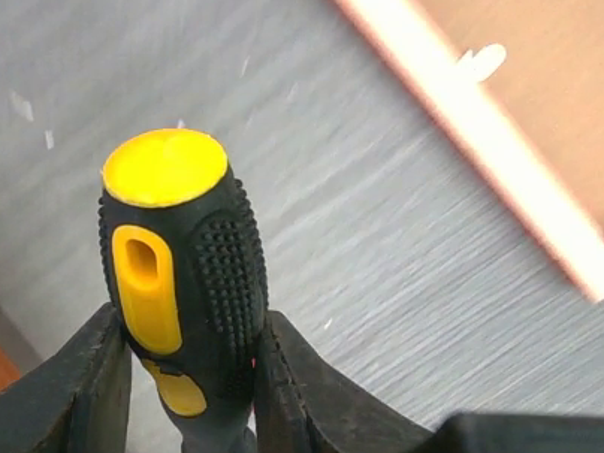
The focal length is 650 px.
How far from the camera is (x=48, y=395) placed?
3.36 inches

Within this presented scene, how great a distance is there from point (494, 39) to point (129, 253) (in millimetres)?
208

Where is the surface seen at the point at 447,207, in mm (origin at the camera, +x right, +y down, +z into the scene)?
(60, -8, 290)

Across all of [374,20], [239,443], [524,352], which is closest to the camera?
[239,443]

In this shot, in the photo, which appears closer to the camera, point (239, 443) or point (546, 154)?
point (239, 443)

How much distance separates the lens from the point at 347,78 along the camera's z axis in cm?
27.3

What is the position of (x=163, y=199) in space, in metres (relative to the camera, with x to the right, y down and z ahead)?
(-0.021, -0.004, 0.098)

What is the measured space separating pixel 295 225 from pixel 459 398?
11.2 centimetres

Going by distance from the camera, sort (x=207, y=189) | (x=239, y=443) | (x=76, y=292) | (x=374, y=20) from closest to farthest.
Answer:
(x=207, y=189)
(x=239, y=443)
(x=374, y=20)
(x=76, y=292)

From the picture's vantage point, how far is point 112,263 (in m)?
0.107

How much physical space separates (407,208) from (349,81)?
0.196 feet

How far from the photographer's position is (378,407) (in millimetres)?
89

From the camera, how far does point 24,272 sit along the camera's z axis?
0.271 meters

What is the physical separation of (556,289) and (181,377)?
0.742 feet

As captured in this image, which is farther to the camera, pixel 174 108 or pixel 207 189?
pixel 174 108

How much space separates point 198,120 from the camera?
26.8cm

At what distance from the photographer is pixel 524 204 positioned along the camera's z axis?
10.82 inches

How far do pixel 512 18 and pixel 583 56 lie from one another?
3.3 cm

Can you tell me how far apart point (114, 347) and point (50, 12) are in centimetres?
19.1

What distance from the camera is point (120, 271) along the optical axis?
10.6 centimetres

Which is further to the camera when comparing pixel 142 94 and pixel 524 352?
pixel 524 352

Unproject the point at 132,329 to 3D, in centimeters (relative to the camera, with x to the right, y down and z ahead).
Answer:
(-3.1, 1.9, 11.5)

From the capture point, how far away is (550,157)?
281 millimetres
